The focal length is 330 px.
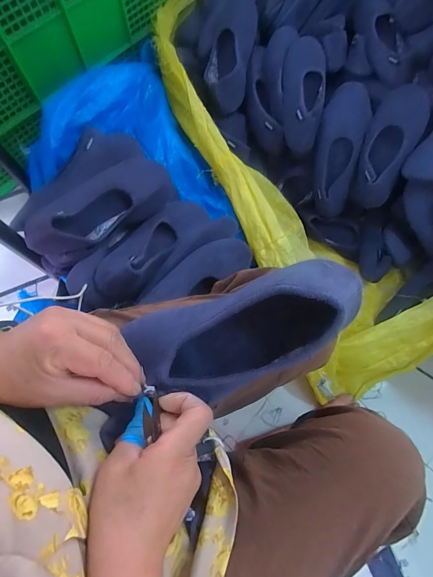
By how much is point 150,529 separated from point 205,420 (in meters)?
0.078

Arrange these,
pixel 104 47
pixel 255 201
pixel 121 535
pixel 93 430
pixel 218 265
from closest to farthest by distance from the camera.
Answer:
pixel 121 535 → pixel 93 430 → pixel 218 265 → pixel 255 201 → pixel 104 47

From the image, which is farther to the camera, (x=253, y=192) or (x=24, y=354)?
(x=253, y=192)

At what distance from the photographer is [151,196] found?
1.872 feet

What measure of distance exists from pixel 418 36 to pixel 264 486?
3.115 ft

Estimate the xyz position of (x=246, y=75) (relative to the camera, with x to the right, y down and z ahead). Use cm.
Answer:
(7.0, -50.2, 78.6)

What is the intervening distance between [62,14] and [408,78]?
78.3cm

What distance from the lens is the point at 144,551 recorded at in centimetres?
21.2

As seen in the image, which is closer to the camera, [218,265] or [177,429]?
[177,429]

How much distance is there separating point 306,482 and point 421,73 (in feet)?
2.907

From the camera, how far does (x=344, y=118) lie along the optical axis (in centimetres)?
75.2

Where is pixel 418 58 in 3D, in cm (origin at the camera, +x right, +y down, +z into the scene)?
(44.6, -50.9, 74.3)

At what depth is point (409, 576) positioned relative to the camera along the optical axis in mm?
691

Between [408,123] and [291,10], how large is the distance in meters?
0.392

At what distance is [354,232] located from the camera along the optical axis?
0.844 metres

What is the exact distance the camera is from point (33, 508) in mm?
165

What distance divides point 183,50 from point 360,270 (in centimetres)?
74.4

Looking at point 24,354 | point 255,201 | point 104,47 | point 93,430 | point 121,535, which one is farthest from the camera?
point 104,47

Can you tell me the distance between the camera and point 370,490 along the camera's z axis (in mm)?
296

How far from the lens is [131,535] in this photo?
0.692ft

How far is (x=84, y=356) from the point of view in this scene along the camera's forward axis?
0.240 metres

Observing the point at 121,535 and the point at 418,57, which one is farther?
the point at 418,57

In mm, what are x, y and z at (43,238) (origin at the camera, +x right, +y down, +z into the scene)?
(-266, -76, 502)
